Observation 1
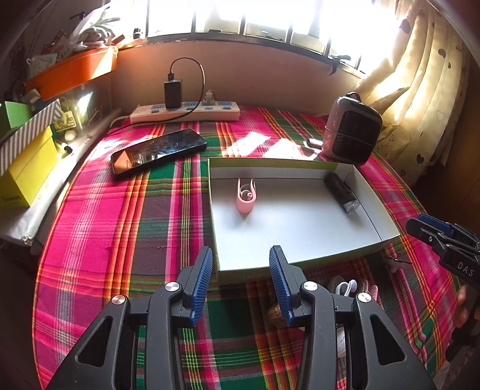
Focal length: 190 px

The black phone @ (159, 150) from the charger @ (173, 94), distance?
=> 17.2 cm
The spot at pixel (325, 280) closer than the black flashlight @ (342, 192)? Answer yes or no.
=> yes
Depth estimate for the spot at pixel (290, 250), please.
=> 18.9 cm
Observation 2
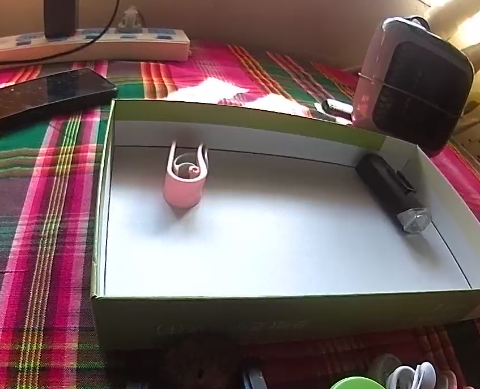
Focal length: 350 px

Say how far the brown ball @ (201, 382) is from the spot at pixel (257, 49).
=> 51.6 cm
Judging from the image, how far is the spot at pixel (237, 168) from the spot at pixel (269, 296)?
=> 12.9 cm
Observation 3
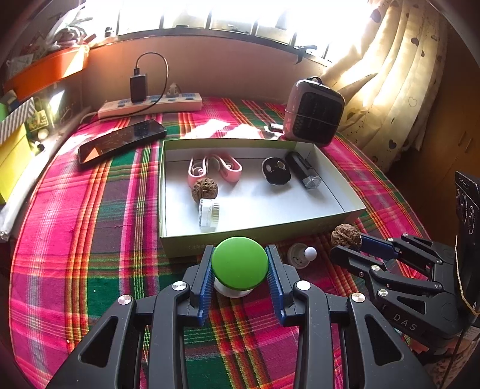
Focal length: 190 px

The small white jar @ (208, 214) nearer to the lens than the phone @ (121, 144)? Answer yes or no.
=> yes
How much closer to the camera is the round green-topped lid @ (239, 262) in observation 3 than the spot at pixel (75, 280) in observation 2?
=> 3.9 cm
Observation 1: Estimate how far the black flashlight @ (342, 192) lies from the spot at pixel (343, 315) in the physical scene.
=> 21.8 cm
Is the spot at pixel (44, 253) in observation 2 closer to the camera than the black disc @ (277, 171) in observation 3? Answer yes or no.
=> yes
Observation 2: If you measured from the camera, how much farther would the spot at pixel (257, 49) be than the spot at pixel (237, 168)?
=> 29.6 cm
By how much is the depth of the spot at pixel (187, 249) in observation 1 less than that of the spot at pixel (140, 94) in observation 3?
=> 14.6 cm
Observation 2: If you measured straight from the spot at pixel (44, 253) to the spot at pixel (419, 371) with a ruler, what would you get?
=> 17.2 cm
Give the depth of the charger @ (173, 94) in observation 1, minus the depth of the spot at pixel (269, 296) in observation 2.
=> 22.9 cm
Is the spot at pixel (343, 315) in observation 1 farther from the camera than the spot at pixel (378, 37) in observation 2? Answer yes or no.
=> no
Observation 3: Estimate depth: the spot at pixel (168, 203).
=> 19.2 cm
